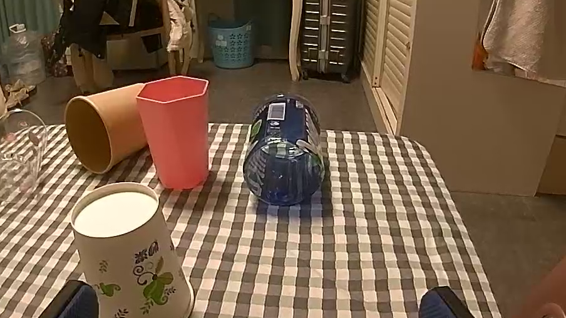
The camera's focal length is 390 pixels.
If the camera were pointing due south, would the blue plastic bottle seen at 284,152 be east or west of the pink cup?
west

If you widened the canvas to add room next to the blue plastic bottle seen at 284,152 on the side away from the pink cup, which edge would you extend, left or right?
right

